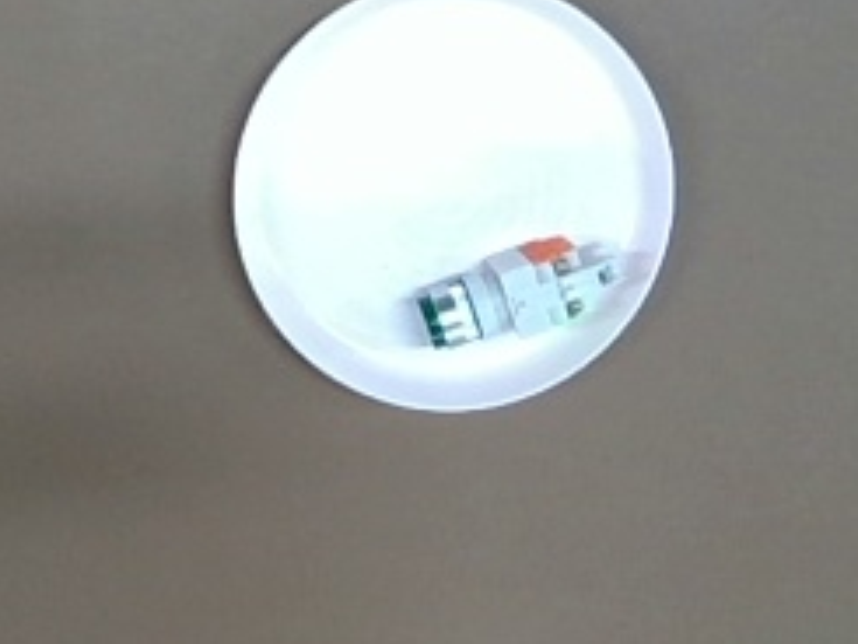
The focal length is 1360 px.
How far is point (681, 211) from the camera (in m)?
0.585
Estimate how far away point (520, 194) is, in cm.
58.2
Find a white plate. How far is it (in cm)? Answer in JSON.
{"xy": [457, 117], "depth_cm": 57.7}
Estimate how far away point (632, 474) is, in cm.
60.3
